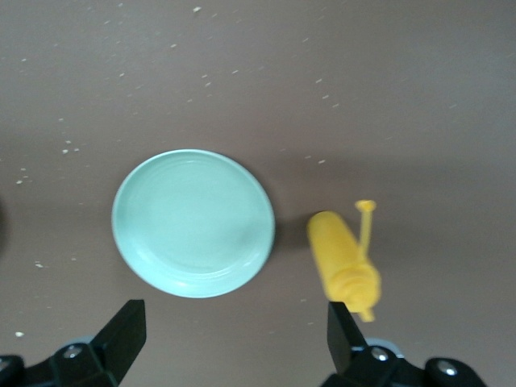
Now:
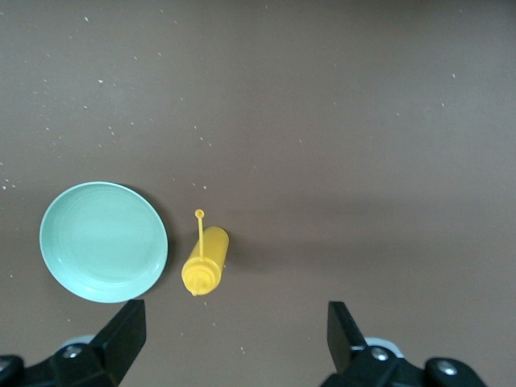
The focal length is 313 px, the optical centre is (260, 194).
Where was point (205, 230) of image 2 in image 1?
[316, 214]
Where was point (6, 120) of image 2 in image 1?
[67, 61]
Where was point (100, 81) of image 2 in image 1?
[195, 10]
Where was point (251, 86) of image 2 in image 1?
[400, 26]
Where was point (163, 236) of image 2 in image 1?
[266, 220]
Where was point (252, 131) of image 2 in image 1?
[392, 90]
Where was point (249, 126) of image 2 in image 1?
[389, 82]
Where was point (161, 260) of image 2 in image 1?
[262, 249]
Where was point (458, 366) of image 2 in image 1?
on the gripper
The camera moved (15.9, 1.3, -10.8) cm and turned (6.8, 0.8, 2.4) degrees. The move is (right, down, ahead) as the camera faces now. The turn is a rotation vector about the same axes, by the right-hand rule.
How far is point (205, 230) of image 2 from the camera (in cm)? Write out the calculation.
Same point in image 1: (316, 214)
Lens distortion: small
Corrected for the turn = (316, 214) rotated by (-6.8, -0.8, -2.4) degrees = (314, 249)
Parallax in x = 314 - 205 = 109 px
Pixels from centre = 314 - 260 = 54 px
Depth = (focal length * move right - pixels from centre * move ahead) / parallax = (313 * 15.9 - 54 * (-10.8)) / 109 = (4976.7 - (-583.2)) / 109 = 5559.9 / 109 = 51.0 cm
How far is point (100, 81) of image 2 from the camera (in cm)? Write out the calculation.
Same point in image 1: (195, 10)
Lens distortion: small
Corrected for the turn = (195, 10) rotated by (-6.8, -0.8, -2.4) degrees = (188, 59)
Parallax in x = 188 - 100 = 88 px
Pixels from centre = 188 - 260 = -72 px
Depth = (focal length * move right - pixels from centre * move ahead) / parallax = (313 * 15.9 - (-72) * (-10.8)) / 88 = (4976.7 - 777.6) / 88 = 4199.1 / 88 = 47.7 cm
